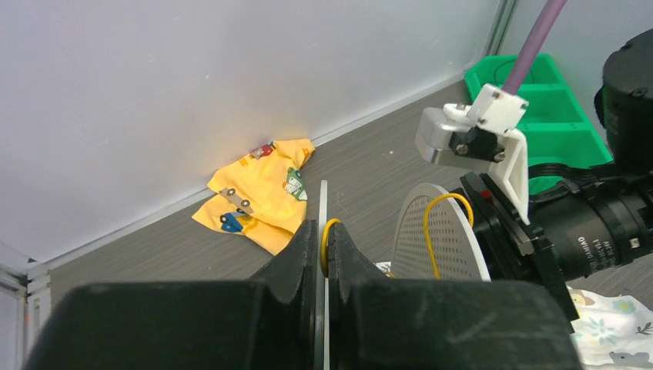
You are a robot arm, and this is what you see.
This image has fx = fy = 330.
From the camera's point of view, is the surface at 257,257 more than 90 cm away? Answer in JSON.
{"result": false}
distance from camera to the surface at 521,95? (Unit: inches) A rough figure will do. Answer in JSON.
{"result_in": 28}
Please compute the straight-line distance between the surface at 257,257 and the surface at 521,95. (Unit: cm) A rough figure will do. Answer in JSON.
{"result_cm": 65}
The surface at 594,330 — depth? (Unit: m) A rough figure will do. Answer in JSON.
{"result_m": 0.48}
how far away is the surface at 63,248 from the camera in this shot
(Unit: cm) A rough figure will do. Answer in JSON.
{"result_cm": 65}
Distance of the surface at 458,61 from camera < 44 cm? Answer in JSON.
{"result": false}
